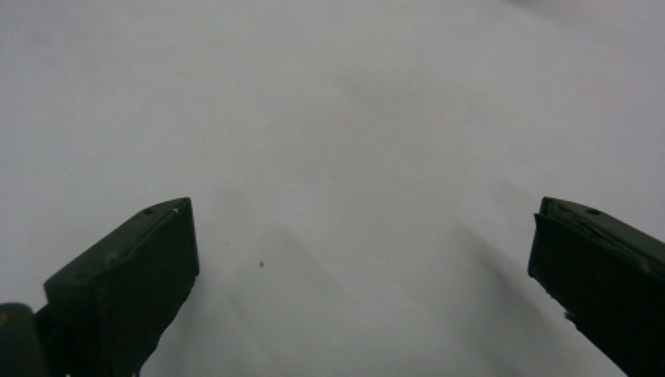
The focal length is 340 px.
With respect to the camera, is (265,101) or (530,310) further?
(265,101)

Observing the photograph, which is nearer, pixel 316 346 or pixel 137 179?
pixel 316 346

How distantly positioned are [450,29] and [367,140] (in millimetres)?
71

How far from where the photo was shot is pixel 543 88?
0.135 m

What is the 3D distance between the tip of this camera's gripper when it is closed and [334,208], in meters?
0.008

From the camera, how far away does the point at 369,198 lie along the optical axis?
0.115 metres

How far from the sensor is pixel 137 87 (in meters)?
0.139

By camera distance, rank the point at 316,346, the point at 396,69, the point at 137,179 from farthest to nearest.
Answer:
the point at 396,69 → the point at 137,179 → the point at 316,346

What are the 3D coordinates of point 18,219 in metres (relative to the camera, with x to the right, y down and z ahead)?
(-0.106, 0.011, 0.114)

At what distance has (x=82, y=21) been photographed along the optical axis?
0.158 m

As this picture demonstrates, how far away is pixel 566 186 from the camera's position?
116 millimetres

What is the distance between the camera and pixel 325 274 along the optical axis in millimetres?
105

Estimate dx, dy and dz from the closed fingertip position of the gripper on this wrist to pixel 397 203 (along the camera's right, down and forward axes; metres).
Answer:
(0.013, -0.001, 0.002)

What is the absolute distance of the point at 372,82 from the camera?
0.138m

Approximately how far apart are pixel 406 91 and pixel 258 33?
72mm

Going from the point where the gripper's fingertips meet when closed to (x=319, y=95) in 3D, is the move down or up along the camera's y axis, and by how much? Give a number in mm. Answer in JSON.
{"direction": "up", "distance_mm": 43}

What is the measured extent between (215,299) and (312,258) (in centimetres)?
3.1

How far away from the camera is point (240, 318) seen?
99 millimetres

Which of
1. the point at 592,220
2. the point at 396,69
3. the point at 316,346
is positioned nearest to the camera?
the point at 592,220

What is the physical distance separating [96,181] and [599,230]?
14.7 centimetres

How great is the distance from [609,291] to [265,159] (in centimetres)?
10.1

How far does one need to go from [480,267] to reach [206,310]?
3.30 inches

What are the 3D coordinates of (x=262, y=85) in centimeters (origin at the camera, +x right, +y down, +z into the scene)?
(-2.8, -4.1, 13.8)

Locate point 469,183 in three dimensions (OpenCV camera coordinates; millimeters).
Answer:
(48, -2, 117)

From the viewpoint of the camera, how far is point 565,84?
136mm

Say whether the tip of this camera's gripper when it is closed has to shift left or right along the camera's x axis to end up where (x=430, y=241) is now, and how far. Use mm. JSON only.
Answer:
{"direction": "right", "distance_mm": 23}

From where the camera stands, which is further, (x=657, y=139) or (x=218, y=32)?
(x=218, y=32)
